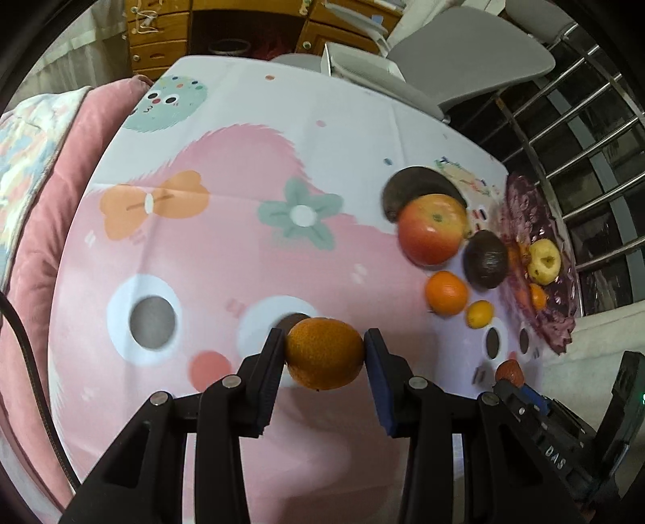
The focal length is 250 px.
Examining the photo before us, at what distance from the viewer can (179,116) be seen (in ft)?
0.647

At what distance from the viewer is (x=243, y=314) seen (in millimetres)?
174

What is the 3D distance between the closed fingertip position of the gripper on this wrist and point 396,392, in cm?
6.3

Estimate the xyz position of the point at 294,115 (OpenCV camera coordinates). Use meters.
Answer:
(-0.030, -0.180, 0.241)

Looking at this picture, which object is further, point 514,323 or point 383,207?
point 514,323

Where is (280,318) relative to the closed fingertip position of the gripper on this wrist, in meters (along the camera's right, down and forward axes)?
(-0.030, -0.001, 0.051)

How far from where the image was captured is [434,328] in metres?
0.223

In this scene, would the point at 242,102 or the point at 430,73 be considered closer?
the point at 242,102

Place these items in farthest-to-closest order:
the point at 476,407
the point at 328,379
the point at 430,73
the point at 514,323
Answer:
1. the point at 430,73
2. the point at 514,323
3. the point at 328,379
4. the point at 476,407

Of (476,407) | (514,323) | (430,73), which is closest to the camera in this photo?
(476,407)

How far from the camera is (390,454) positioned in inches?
6.93

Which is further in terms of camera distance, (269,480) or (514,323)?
(514,323)

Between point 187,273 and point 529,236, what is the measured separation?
0.494 meters

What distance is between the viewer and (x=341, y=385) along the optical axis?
11.0 cm

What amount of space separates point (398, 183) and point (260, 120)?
16.1cm

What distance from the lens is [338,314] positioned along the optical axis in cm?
19.7

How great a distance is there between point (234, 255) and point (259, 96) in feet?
0.672

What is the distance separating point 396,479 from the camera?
0.170 m

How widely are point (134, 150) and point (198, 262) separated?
0.149 meters

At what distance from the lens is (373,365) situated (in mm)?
97

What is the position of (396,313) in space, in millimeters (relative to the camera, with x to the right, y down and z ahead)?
(67, 36, 213)

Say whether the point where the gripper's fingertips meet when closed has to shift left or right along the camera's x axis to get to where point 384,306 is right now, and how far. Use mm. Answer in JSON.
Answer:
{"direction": "right", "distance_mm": 56}

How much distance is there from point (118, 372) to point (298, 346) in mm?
151

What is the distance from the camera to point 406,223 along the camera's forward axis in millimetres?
206

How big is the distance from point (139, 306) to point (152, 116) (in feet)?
0.690

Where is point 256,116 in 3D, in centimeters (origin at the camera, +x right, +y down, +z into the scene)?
(-7.0, -17.2, 22.5)

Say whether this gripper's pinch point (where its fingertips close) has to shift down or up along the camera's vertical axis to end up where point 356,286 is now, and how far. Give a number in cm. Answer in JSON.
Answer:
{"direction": "up", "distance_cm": 2.4}
